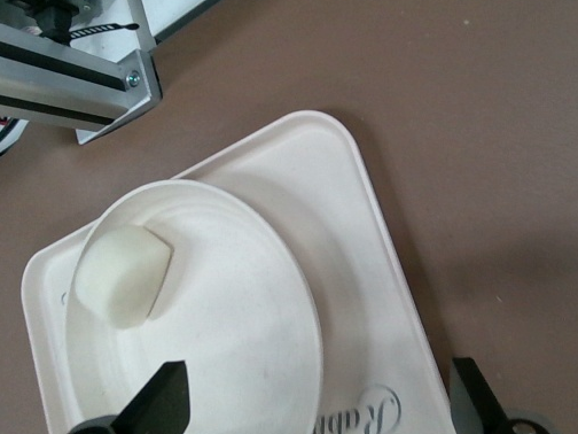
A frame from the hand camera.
gripper pushed 20 cm where it points... still short of the plate at pixel (233,312)?
[A] No
[B] Yes

A

How much should the claw move across and up or down to aim at the tray at pixel (383,426)?
[A] right: 3 cm; down: 7 cm
[B] left: 3 cm; down: 7 cm
[C] left: 3 cm; up: 7 cm
[D] right: 3 cm; up: 7 cm

A

State the lateral offset of the plate at pixel (233,312) with respect to the gripper tips.
[A] right: 6 cm
[B] left: 6 cm

B

How much farther forward along the gripper's axis is the tray at pixel (383,426) than the fingertips?
[A] 7 cm
[B] 4 cm

A

